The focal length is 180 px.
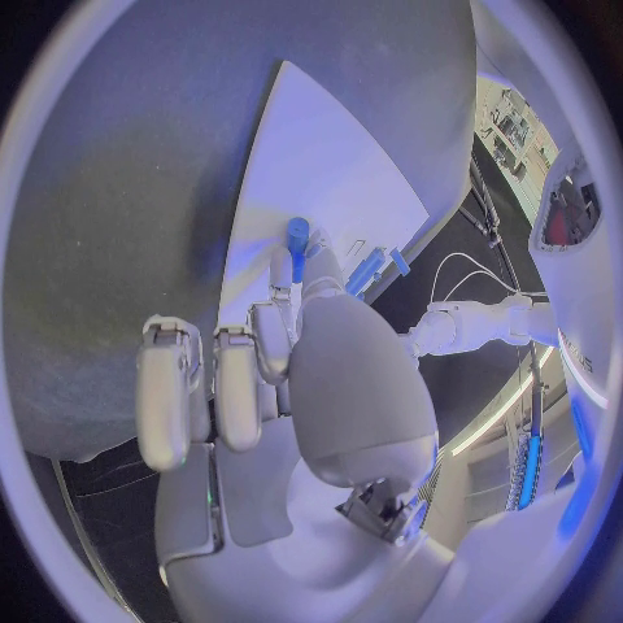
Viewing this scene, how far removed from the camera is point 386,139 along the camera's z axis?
0.094 m

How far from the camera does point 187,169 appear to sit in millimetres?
51

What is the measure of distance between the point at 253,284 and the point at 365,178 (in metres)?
0.110

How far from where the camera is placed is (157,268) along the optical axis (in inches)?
2.84

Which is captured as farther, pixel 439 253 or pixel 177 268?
pixel 439 253

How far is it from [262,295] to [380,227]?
0.499 ft

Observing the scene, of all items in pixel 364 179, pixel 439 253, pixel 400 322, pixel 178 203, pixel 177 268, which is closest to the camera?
pixel 178 203

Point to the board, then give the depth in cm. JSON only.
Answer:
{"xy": [352, 156], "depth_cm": 9.2}

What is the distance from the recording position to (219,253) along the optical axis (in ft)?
0.321

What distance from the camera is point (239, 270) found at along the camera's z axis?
11.4 centimetres

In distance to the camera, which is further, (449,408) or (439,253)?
(449,408)

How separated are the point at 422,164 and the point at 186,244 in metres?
0.225

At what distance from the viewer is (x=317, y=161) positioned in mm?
83

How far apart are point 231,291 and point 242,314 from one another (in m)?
0.038

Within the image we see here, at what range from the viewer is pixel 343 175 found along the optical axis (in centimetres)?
10.1

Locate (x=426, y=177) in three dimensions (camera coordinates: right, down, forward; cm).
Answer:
(15.5, -13.7, 16.8)

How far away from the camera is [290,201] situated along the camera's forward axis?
0.095m

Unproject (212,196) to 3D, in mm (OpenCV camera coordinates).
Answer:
(-43, -42, 68)
